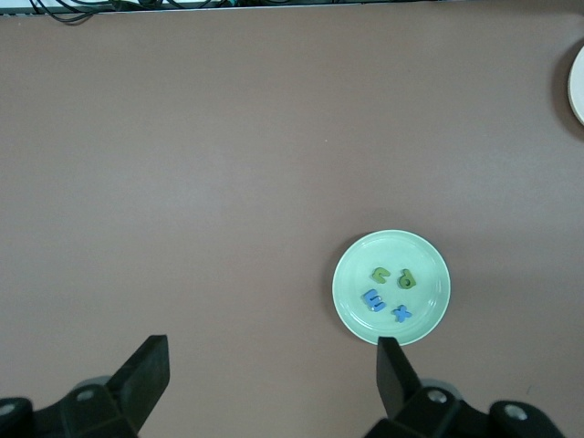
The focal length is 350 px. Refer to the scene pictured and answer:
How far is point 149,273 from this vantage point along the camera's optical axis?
2.065 ft

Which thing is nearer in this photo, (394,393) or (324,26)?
(394,393)

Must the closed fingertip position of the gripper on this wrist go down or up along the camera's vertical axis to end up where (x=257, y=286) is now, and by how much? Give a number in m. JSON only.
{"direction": "down", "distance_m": 0.050}

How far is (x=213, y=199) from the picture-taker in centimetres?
62.4

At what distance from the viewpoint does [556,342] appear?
2.037 ft

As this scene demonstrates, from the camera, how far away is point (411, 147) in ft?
2.021

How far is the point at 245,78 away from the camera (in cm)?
61.8

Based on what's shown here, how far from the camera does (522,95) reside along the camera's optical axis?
2.001 feet

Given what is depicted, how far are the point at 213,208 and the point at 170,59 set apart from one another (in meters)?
0.273

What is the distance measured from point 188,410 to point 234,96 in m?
0.568

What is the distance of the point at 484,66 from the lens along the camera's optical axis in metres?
0.610

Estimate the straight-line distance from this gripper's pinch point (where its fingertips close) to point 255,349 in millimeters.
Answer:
498

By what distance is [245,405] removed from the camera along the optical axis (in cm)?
63.4

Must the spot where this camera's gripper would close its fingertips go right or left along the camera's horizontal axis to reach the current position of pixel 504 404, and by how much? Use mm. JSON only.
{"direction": "right", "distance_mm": 69}

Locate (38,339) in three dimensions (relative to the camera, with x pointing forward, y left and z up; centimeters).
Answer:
(63.6, 46.5, -21.3)

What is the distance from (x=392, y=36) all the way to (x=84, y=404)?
2.214 feet

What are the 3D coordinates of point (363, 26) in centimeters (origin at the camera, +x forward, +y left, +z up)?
(61.1, -12.0, 34.3)

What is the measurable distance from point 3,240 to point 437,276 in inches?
30.48

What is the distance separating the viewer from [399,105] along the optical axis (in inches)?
24.18

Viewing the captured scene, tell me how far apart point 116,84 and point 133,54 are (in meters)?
0.061

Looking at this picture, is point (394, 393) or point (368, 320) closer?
point (394, 393)

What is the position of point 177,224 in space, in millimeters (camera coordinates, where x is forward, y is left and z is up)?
(626, 208, -4)

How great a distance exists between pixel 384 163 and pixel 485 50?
263 millimetres

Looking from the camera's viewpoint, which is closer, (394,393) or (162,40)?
(394,393)

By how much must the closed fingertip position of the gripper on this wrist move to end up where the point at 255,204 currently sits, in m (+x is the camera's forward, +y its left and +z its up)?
(0.459, 0.058, 0.094)
